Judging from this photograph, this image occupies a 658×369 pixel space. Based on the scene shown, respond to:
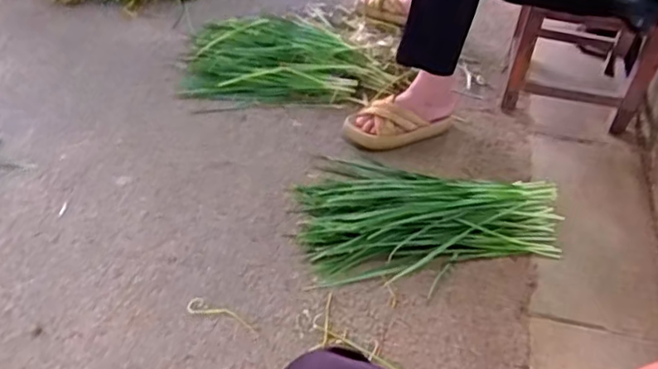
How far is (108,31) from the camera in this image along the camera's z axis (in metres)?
1.58

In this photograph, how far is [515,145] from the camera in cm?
138.2

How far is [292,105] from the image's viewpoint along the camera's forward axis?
1.39m

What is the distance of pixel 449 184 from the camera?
3.896 feet

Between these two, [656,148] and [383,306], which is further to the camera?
[656,148]

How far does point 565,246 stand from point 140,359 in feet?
2.56

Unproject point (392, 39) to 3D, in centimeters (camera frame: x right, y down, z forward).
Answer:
(17.5, -40.2, 167.9)

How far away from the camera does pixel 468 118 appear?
1.42 metres

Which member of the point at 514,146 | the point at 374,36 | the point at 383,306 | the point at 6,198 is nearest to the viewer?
the point at 383,306

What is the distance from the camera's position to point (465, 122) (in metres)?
1.41

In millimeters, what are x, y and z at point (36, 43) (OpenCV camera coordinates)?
(-747, -361, 1554)

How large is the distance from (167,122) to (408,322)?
0.69 meters

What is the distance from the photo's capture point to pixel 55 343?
0.93 m

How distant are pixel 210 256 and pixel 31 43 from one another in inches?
35.08

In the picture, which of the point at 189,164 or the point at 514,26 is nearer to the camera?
the point at 189,164

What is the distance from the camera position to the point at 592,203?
4.054 ft

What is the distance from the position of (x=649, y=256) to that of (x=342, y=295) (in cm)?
60.3

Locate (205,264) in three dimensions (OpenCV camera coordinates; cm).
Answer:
(-21.4, 13.8, 104.9)

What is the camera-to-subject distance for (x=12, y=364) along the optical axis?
873mm

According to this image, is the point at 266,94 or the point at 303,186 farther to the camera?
the point at 266,94

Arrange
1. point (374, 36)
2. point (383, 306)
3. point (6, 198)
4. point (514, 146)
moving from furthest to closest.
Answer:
1. point (374, 36)
2. point (514, 146)
3. point (6, 198)
4. point (383, 306)

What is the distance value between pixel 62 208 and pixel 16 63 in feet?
1.83

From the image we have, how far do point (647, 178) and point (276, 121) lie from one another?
0.82m
